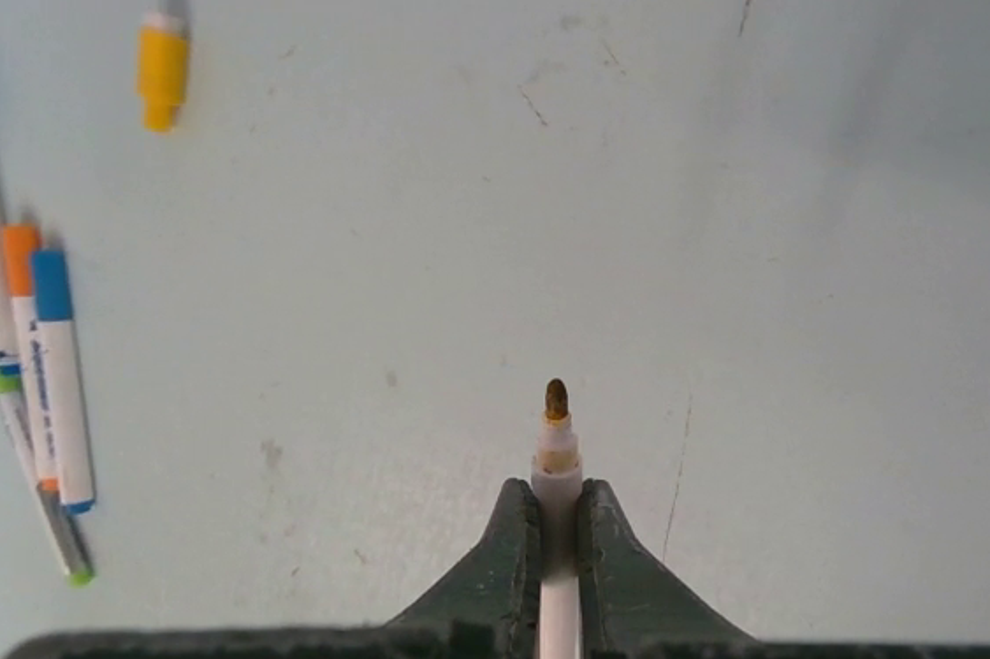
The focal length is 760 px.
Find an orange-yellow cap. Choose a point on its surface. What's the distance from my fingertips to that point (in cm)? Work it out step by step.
Where the fingertips would meet: at (561, 498), depth ≈ 14.9 cm
Orange-yellow cap: at (23, 238), depth ≈ 32.5 cm
Ahead = object depth − fingertip depth = 32.5 − 14.9 = 17.6 cm
Right of the fingertips ≈ -23.5 cm
Down from the fingertips ≈ -9.1 cm
Total distance = √(ahead² + right² + down²) = √(17.6² + (-23.5)² + (-9.1)²) = 30.7 cm
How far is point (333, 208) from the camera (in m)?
0.269
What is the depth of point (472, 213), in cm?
25.0
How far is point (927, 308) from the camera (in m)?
0.205
